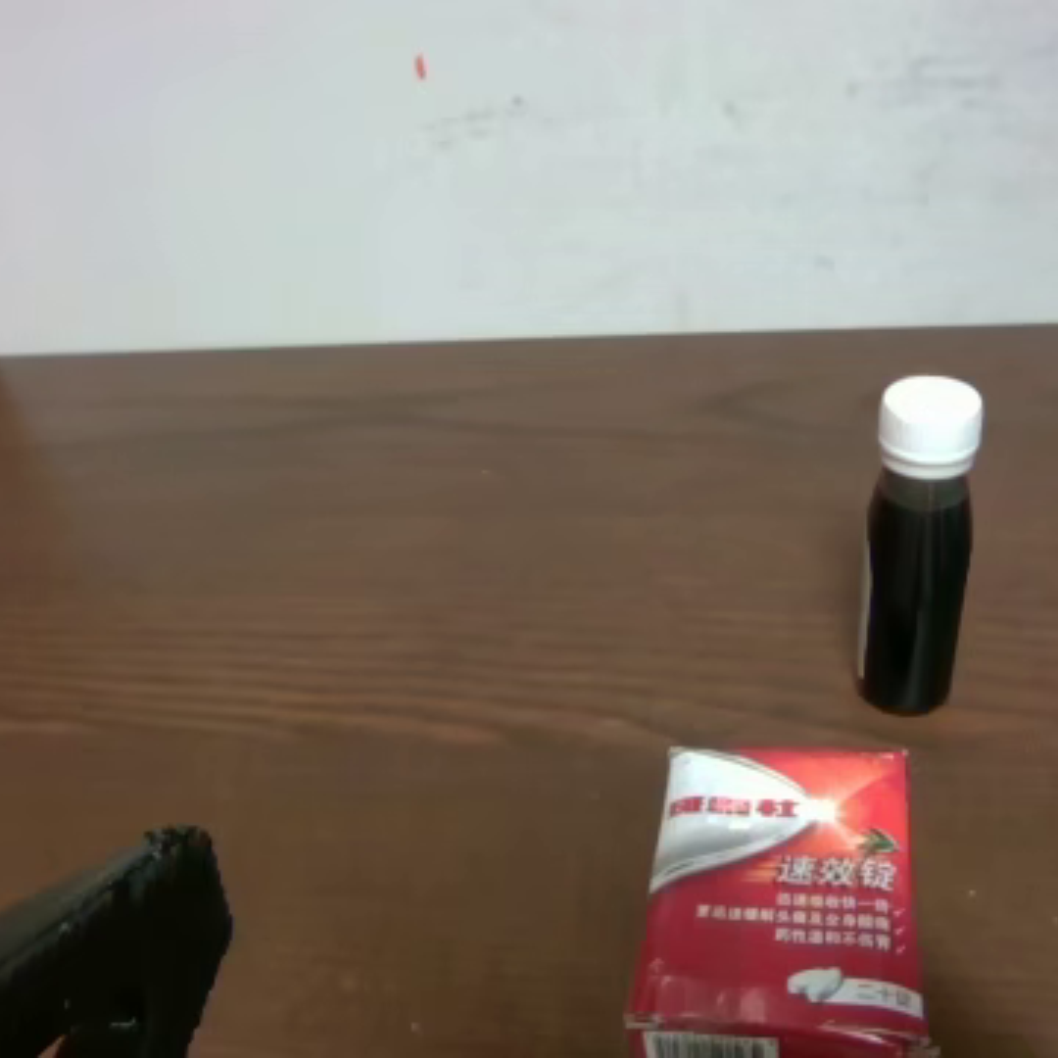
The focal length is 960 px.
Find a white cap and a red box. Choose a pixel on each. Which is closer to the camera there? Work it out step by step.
White cap: pixel (930, 407), depth ≈ 28.0 cm
Red box: pixel (780, 953), depth ≈ 22.1 cm
Compare the depths: 22.1 < 28.0
Closer: red box
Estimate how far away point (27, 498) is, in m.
0.508
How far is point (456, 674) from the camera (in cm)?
36.6
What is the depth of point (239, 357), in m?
0.649
